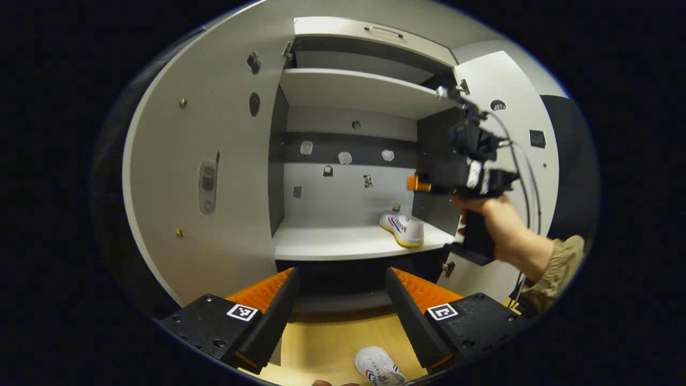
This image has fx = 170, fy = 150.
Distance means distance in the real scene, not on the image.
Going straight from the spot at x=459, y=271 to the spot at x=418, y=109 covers 52.6 cm.
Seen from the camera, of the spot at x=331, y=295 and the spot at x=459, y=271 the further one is the spot at x=331, y=295.
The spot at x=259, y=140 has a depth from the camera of 19.9 cm.
